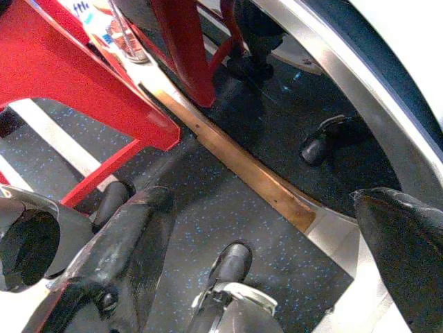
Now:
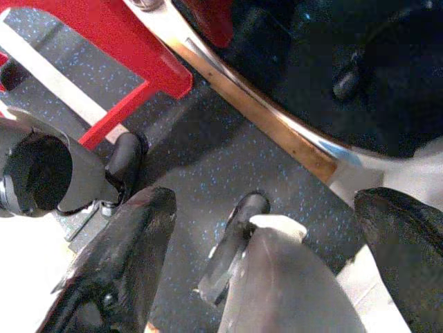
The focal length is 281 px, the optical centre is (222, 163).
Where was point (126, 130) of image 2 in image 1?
[115, 179]
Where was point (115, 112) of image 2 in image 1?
[106, 166]
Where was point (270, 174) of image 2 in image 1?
[253, 224]
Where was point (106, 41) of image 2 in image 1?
[102, 112]
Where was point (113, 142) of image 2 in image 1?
[102, 190]
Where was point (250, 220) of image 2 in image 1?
[226, 288]
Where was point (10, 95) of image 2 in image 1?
[4, 142]
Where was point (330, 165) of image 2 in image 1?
[309, 214]
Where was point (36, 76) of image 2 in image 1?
[30, 125]
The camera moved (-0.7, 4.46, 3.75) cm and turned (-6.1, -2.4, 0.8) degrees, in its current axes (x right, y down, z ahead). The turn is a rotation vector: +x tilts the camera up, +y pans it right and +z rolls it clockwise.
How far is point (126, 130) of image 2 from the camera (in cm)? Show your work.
Same point in image 1: (115, 179)
Lens distortion: small
Corrected for the turn = (115, 179) rotated by (6.1, 2.4, -0.8) degrees = (128, 150)
Shift in y = 150 - 130 = 20 px
Pixels from centre = 150 - 163 = -13 px
Depth = (focal length * move down - pixels from centre * move ahead) / shift = (281 * 4.46 - (-13) * 3.75) / 20 = (1253.26 - (-48.75)) / 20 = 1302.01 / 20 = 65.1 cm
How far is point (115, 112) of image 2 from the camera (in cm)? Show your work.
Same point in image 1: (106, 166)
Lens distortion: small
Corrected for the turn = (106, 166) rotated by (6.1, 2.4, -0.8) degrees = (119, 138)
Shift in y = 138 - 112 = 26 px
Pixels from centre = 138 - 163 = -25 px
Depth = (focal length * move down - pixels from centre * move ahead) / shift = (281 * 4.46 - (-25) * 3.75) / 26 = (1253.26 - (-93.75)) / 26 = 1347.01 / 26 = 51.8 cm
